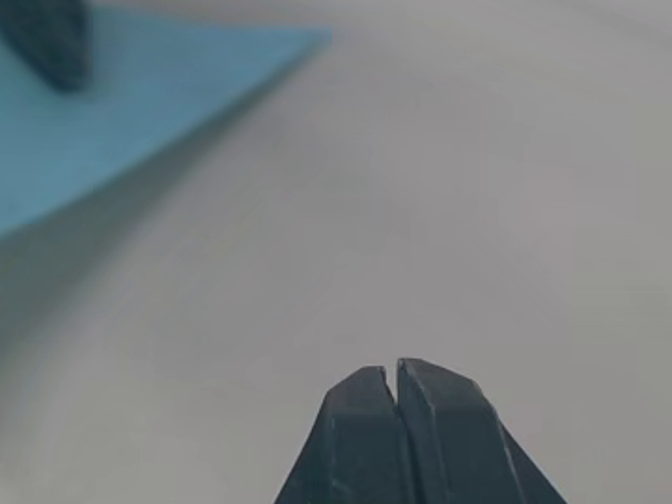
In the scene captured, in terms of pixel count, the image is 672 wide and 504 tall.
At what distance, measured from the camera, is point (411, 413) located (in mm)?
75

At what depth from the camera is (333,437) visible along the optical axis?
0.071 metres

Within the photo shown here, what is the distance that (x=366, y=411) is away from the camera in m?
0.075

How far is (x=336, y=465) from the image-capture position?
68mm

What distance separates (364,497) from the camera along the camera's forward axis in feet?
0.212

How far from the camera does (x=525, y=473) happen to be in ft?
0.223
